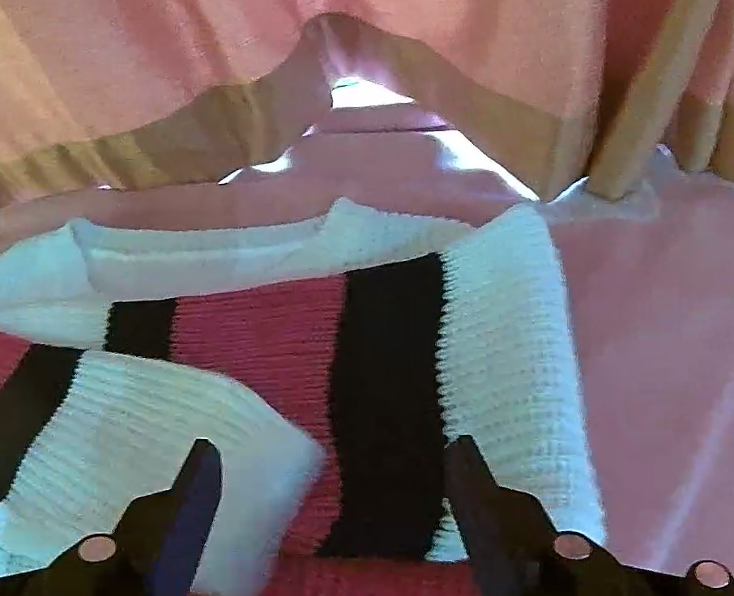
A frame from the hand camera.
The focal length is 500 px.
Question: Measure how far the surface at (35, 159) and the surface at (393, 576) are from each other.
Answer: 0.376 meters.

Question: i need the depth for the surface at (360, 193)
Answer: 0.347 meters.

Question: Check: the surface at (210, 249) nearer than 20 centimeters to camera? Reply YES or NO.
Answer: NO.

